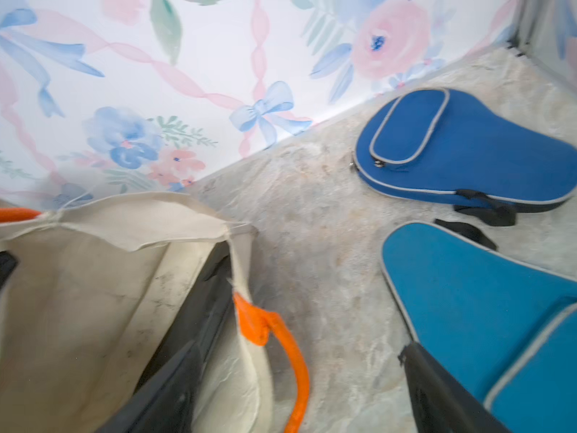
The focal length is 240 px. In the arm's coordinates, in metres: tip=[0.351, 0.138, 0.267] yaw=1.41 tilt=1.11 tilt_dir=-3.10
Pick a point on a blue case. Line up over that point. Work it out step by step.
Blue case: at (553, 350)
Spot straight below the gripper: (391, 383)
Offset right in the image ≈ 0.166 m
Offset up in the image ≈ 0.026 m
Image right, in the arm's axes = (cos(yaw), sin(yaw)) = (cos(1.41), sin(1.41)) = (0.160, 0.987)
Image up, in the arm's axes = (-sin(yaw), cos(yaw)) = (-0.987, 0.160)
Move = offset right × image right + offset up × image up = 0.166 × (0.160, 0.987) + 0.026 × (-0.987, 0.160) = (0.001, 0.168) m
Goal = tip + move = (0.351, 0.138) + (0.001, 0.168) = (0.352, 0.306) m
Distance to move = √(0.001² + 0.168²) = 0.168 m
Lined up before moving (within 0.02 m)? 0.168 ≥ 0.02, so no
